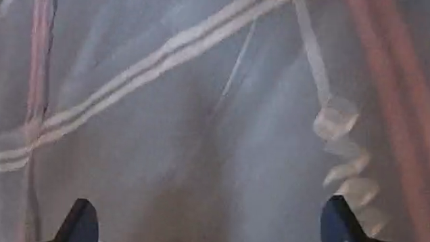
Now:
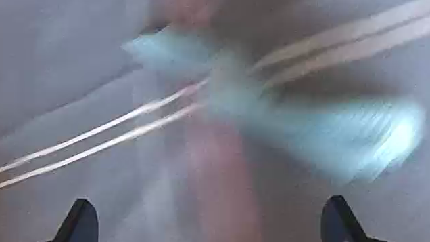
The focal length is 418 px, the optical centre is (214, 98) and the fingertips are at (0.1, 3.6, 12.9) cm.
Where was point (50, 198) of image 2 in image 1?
[198, 79]
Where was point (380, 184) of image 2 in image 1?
out of view
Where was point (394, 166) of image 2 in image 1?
out of view
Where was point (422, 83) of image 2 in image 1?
out of view
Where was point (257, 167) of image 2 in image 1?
[418, 3]
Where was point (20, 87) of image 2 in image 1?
out of view
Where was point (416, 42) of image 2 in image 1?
out of view
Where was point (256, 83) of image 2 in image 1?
out of view
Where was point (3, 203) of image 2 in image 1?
[147, 96]
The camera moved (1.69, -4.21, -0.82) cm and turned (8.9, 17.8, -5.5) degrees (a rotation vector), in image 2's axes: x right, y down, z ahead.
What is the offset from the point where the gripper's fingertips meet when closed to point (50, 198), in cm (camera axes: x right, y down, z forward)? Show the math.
In image 1: (198, 79)
Lens distortion: too large to triangulate
Depth ≈ 25.2 cm
Right of the camera ≈ -10.7 cm
Down from the camera ≈ 6.5 cm
From the fingertips = (right, down, depth) − fingertips = (-10.7, 6.5, 25.2) − (0.1, 3.6, 12.9) = (-10.8, 2.9, 12.3) cm
Between the fingers? no
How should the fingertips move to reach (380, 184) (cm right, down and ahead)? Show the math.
In image 1: out of view, so can't triangulate
Depth ≈ 18.1 cm
Right of the camera ≈ 7.8 cm
Down from the camera ≈ 4.0 cm
From the fingertips = (right, down, depth) − fingertips = (7.8, 4.0, 18.1) − (0.1, 3.6, 12.9) = (7.7, 0.4, 5.2) cm
Between the fingers? no
